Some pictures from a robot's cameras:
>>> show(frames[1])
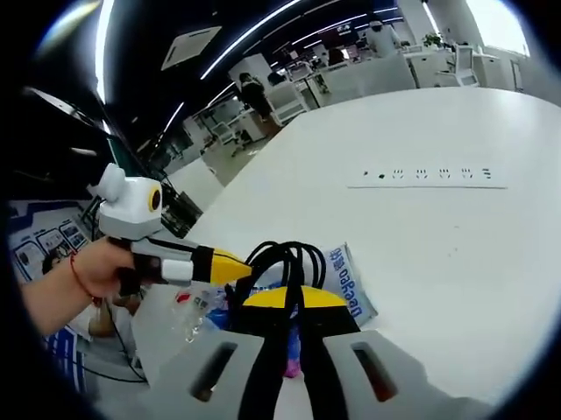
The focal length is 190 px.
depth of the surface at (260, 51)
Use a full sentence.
The camera is separated from the surface at (260, 51) by 395.5 centimeters.
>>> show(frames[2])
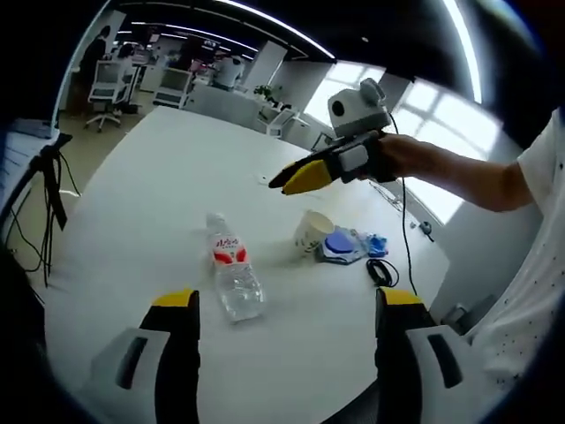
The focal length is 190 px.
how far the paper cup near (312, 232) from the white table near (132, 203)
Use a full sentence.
The distance separating the paper cup near (312, 232) and the white table near (132, 203) is roughly 35.0 centimeters.
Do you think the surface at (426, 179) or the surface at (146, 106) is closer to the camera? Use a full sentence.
Of the surface at (426, 179) and the surface at (146, 106), the shallower in depth is the surface at (426, 179).
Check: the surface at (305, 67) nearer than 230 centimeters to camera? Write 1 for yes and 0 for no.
0
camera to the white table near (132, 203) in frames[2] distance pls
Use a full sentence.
From where the picture was taken, the white table near (132, 203) in frames[2] is about 25.4 centimeters away.
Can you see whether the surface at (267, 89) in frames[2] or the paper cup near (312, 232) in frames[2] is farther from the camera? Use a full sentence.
Of the surface at (267, 89) in frames[2] and the paper cup near (312, 232) in frames[2], the more distant from the viewpoint is the surface at (267, 89) in frames[2].
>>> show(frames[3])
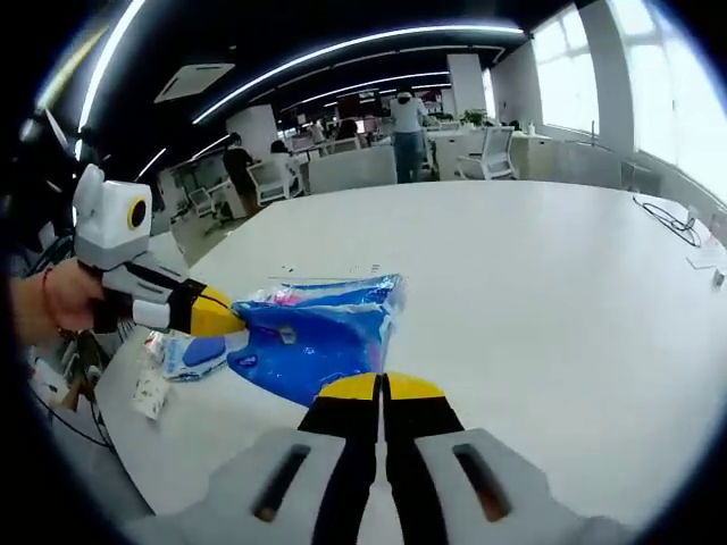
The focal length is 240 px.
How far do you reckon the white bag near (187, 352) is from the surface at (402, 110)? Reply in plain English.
Straight-line distance, the white bag near (187, 352) to the surface at (402, 110): 269.1 centimeters.
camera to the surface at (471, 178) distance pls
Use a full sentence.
The distance between the camera and the surface at (471, 178) comes out to 214.7 centimeters.
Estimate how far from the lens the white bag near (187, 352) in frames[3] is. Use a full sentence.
The white bag near (187, 352) in frames[3] is at a depth of 32.7 centimeters.
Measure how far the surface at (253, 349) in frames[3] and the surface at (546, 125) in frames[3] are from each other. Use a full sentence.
As the crow flies, the surface at (253, 349) in frames[3] to the surface at (546, 125) in frames[3] is 446.8 centimeters.
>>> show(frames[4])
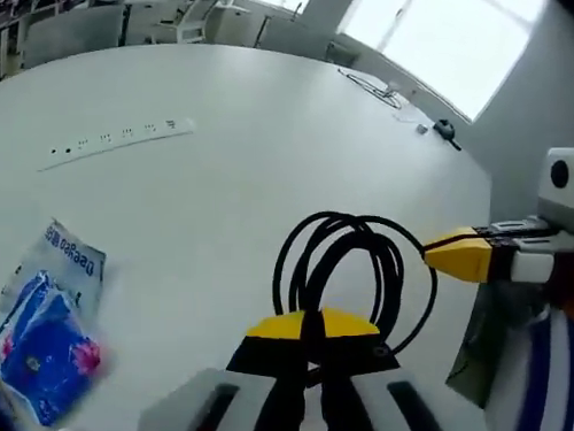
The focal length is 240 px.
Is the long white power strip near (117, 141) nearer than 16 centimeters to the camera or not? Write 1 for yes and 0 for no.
0
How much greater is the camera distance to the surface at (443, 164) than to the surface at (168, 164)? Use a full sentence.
The additional distance from the camera to the surface at (443, 164), beyond the surface at (168, 164), is 48.5 centimeters.
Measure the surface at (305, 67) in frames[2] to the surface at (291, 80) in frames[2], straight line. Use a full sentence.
The surface at (305, 67) in frames[2] and the surface at (291, 80) in frames[2] sit about 65.1 centimeters from each other.
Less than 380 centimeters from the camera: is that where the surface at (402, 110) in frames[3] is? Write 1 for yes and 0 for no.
1
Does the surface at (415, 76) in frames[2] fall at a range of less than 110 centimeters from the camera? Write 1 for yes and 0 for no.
0
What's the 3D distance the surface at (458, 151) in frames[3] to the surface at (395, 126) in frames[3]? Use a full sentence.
A string stretched from the surface at (458, 151) in frames[3] to the surface at (395, 126) in frames[3] would measure 81.2 centimeters.
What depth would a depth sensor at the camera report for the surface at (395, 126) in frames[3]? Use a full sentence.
Seen from the camera, the surface at (395, 126) in frames[3] lies at a depth of 235.7 centimeters.
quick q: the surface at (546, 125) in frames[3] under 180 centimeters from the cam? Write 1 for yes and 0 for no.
0
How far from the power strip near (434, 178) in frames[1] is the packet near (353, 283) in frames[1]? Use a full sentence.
The estimated distance from the power strip near (434, 178) in frames[1] to the packet near (353, 283) in frames[1] is 21.0 centimeters.
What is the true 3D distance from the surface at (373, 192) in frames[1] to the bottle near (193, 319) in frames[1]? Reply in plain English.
Straight-line distance, the surface at (373, 192) in frames[1] to the bottle near (193, 319) in frames[1]: 35.4 centimeters.
